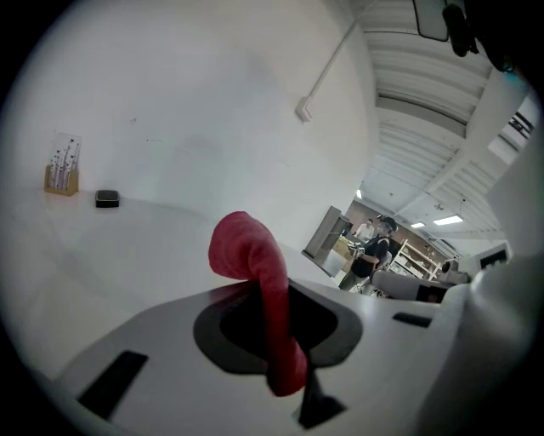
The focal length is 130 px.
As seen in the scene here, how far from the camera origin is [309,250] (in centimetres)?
128.9

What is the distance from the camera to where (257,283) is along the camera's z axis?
0.310 feet

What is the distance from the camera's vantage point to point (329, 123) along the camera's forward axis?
0.618 meters

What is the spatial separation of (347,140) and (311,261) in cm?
97.0

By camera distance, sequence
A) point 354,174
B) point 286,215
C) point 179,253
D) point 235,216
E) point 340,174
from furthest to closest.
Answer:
point 354,174 > point 340,174 > point 286,215 > point 179,253 > point 235,216

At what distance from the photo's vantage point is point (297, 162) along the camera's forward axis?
0.622 metres

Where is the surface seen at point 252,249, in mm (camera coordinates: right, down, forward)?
(-15, 25, 99)

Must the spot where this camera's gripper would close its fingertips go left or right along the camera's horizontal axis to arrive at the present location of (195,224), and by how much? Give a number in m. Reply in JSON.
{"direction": "left", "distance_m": 0.238}

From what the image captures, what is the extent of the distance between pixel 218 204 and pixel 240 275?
15.92 inches

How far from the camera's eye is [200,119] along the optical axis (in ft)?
0.929

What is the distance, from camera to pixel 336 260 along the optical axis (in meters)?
1.492

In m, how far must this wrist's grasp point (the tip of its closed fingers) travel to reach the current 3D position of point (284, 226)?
0.733

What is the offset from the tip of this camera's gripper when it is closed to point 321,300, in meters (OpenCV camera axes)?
(0.022, -0.003, -0.042)

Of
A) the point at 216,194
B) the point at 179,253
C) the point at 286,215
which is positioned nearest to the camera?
the point at 179,253

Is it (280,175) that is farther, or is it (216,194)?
(280,175)

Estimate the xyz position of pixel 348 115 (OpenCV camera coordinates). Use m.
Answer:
(0.545, -0.740, 0.695)

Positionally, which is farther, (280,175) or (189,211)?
(280,175)

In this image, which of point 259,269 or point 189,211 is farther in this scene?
point 189,211

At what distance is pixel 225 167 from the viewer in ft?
1.345

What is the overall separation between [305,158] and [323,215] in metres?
0.706

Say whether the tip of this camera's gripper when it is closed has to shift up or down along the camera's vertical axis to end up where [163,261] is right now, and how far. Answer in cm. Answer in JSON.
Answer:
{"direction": "down", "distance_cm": 3.0}

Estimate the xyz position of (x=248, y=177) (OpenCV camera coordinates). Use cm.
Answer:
(-9.3, -16.2, 49.0)

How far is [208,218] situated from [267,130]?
0.401 metres

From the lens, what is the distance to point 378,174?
94.51 inches

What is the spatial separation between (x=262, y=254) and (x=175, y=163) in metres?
0.386

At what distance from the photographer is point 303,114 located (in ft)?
1.473

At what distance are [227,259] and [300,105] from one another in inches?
24.66
